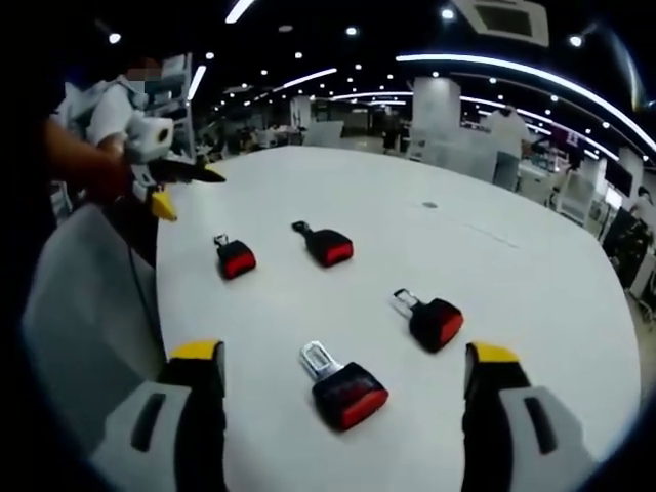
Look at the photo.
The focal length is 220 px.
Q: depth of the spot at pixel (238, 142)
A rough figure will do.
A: 188 in
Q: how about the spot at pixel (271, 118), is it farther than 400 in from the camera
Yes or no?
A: no
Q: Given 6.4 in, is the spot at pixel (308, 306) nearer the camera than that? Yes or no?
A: no
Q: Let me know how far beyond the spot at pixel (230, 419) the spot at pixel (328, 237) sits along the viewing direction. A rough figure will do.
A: 8 in
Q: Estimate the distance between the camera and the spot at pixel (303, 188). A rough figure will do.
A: 25 in
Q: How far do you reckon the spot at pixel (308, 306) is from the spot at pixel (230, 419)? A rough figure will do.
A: 6 in
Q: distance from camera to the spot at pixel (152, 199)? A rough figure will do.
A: 8 in
